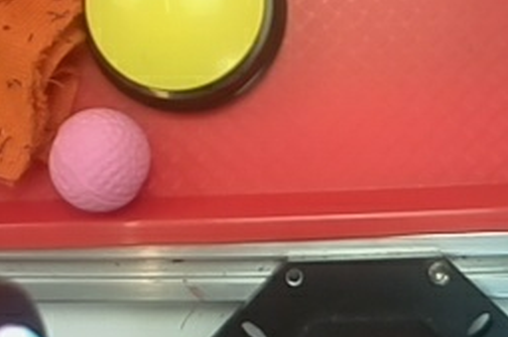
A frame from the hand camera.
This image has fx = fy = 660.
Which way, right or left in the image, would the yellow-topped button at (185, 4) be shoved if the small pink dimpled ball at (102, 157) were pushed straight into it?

right

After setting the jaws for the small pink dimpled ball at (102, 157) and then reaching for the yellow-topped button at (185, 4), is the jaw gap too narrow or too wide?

too narrow

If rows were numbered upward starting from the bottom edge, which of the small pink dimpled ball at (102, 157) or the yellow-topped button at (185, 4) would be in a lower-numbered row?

the small pink dimpled ball

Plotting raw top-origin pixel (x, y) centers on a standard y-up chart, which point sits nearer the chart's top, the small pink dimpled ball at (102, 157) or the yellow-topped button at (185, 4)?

the small pink dimpled ball

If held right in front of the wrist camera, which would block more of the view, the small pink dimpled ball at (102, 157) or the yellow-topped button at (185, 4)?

the yellow-topped button

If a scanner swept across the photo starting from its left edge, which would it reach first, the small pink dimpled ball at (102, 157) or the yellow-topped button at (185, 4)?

the small pink dimpled ball

